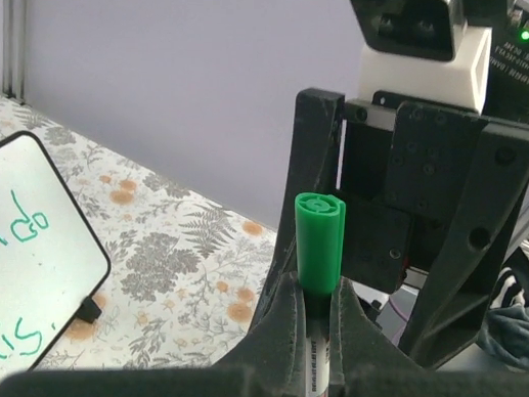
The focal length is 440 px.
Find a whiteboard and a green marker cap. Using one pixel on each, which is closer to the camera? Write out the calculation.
Whiteboard: pixel (2, 262), depth ≈ 44.6 cm
Green marker cap: pixel (318, 207), depth ≈ 11.3 cm
Depths: 11.3 < 44.6
Closer: green marker cap
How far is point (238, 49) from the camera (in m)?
0.778
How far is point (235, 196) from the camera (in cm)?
92.5
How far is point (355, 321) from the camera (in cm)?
9.8
